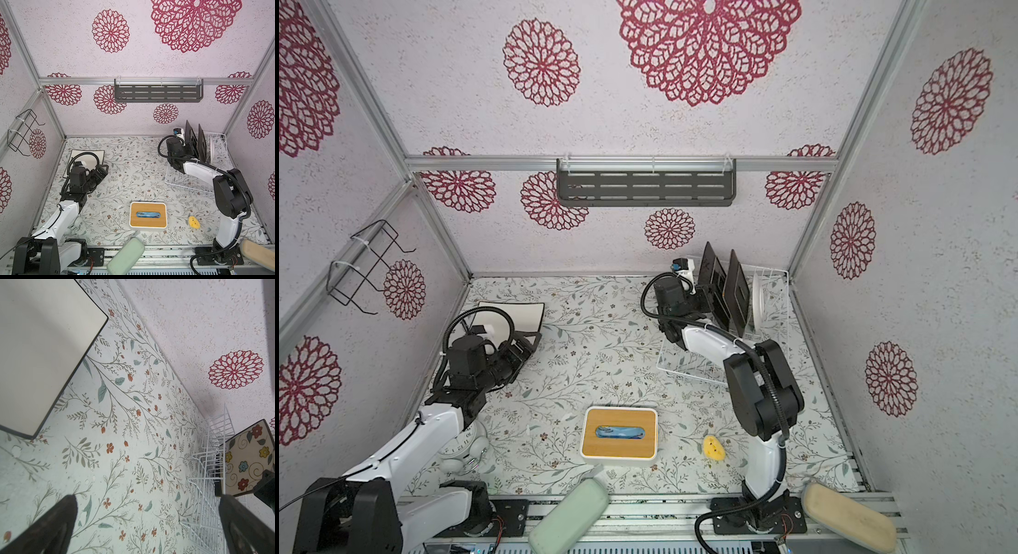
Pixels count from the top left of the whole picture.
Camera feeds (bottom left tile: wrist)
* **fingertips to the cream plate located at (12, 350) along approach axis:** 12 cm
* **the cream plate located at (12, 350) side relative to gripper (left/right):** Left
